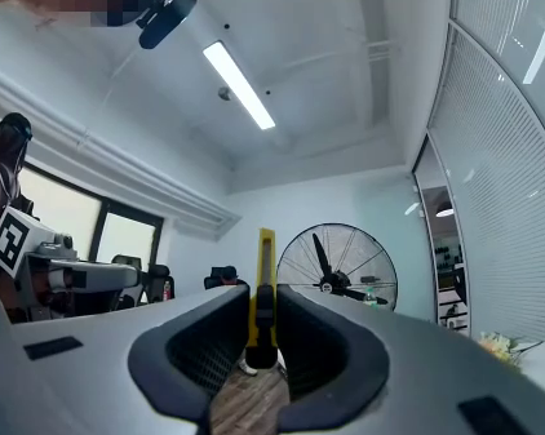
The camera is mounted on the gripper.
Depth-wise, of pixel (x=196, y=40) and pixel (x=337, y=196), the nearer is pixel (x=196, y=40).
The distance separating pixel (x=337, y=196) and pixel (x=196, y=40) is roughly 2.66 m.
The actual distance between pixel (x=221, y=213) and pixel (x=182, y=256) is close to 0.92 m.
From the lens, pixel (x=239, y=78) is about 1.59 m away.
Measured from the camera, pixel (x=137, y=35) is 1.31 m away.
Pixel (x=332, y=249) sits 1.23 m from the camera.
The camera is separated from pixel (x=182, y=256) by 2.73 m.
